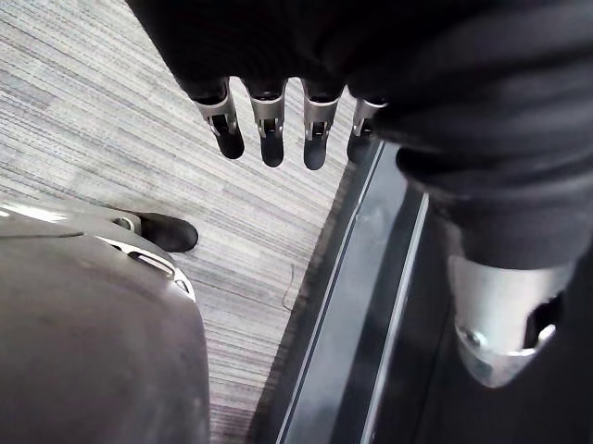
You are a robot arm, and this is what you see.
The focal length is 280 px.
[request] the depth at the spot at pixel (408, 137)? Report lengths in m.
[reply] 0.066
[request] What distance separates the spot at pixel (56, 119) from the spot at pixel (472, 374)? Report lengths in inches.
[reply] 26.0
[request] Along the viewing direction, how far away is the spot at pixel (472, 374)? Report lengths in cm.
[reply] 10.5
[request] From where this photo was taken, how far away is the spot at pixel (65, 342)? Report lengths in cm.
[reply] 9.3
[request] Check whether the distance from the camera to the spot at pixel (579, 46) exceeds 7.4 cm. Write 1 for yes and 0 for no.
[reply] 0
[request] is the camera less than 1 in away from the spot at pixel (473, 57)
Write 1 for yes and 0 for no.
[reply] 0
